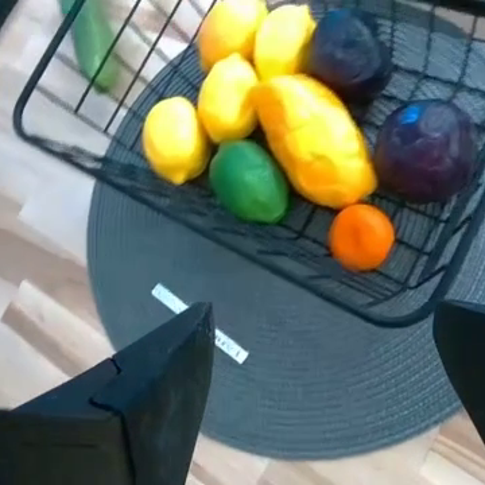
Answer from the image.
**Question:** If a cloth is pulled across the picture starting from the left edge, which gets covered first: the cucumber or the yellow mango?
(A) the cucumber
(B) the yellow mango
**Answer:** A

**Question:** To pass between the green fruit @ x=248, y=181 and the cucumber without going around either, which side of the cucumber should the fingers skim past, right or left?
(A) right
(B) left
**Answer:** A

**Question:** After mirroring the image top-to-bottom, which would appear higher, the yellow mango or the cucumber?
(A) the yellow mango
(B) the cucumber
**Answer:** A

